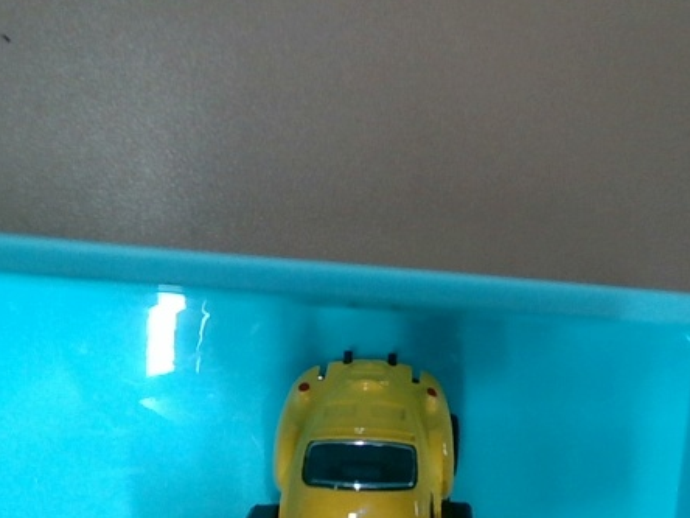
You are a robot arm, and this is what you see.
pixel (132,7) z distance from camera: 6.6 inches.
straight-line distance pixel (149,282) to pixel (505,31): 4.8 inches.
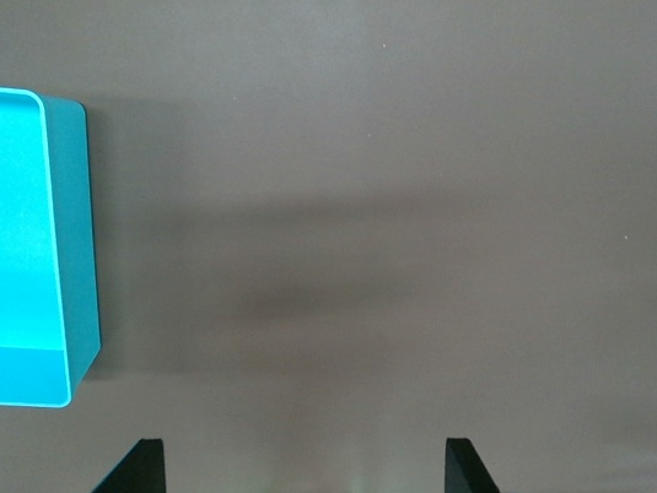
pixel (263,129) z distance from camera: 20.8 inches.
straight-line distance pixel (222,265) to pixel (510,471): 20.2 inches.
